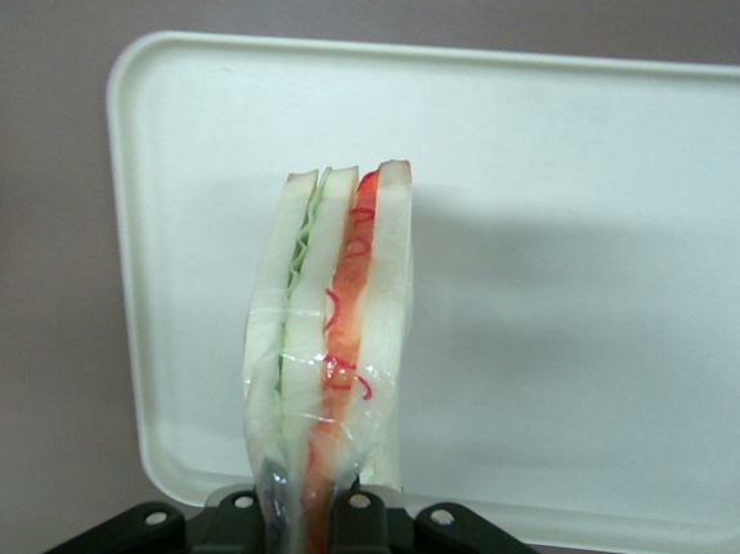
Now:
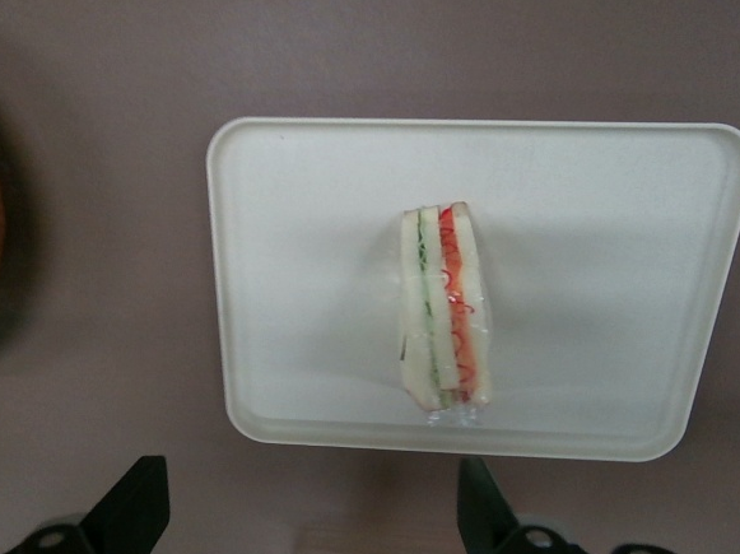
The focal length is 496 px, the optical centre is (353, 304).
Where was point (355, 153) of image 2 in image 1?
[337, 99]
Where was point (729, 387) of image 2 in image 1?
out of view
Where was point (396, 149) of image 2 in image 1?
[399, 97]
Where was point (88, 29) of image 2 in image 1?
out of view
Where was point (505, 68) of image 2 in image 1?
out of view
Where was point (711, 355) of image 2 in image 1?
out of view
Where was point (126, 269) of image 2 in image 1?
[0, 255]
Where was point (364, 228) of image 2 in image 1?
hidden
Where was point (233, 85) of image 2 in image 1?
out of view
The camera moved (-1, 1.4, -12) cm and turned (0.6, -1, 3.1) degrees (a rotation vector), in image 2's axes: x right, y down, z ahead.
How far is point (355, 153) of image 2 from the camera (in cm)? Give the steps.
Match in image 1: (337, 99)
Lens distortion: small
Without the rotation = (337, 99) rotated by (-0.6, 1, -3.1) degrees = (335, 106)
Disparity in y = 106 − 153 = -47 px
Pixels from centre = 106 − 304 = -198 px
Depth = (focal length × move down − pixels from centre × move ahead) / disparity = (496 × 1.4 − (-198) × (-12)) / (-47) = (694.4 − 2376) / (-47) = -1681.6 / (-47) = 35.8 cm
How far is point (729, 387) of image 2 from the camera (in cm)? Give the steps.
Match in image 1: out of view, so can't triangulate
Estimated depth ≈ 38.9 cm
